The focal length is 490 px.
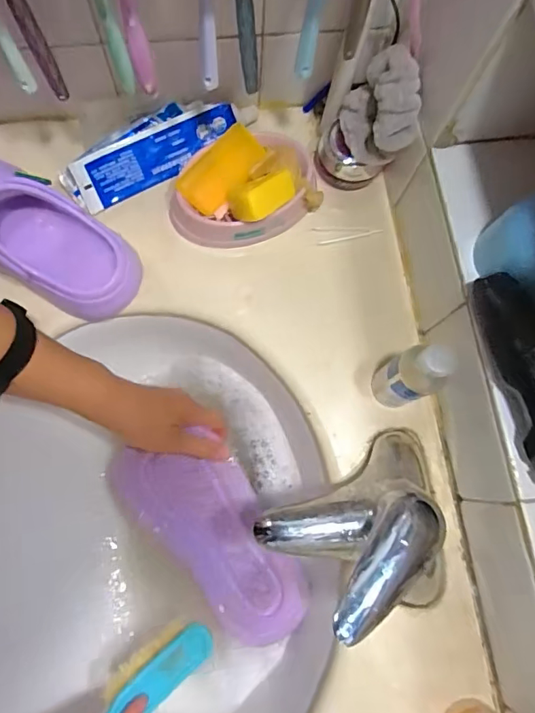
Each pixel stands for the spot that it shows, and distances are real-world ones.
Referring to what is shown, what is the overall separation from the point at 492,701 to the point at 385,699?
0.276 feet

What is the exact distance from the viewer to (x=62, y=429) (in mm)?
551

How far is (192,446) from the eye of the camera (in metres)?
0.495

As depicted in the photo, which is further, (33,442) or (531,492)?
(33,442)

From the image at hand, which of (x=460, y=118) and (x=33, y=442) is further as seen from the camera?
(x=33, y=442)

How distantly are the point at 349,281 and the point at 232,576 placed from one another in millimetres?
313

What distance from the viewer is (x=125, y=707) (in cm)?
40.7

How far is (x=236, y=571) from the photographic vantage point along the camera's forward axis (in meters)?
0.503

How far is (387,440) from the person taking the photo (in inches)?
18.38

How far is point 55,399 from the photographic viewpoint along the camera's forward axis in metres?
0.419

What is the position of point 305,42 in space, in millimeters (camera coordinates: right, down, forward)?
(29, -236, 353)

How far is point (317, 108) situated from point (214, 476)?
410 mm

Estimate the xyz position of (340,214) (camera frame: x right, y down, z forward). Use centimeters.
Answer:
(7.6, -15.0, 51.0)

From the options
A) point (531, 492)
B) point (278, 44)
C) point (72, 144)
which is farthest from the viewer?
point (72, 144)

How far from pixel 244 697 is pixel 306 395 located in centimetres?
29.4

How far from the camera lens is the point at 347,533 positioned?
38.9 centimetres

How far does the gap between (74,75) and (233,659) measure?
600mm

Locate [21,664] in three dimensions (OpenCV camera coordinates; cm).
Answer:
(-23.8, 29.4, 49.4)

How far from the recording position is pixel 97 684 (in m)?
0.499

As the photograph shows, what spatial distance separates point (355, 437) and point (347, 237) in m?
0.200

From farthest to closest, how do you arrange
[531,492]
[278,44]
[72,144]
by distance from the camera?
[72,144] > [278,44] > [531,492]

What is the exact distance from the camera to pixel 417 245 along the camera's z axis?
55.1cm

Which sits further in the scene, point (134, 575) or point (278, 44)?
point (134, 575)
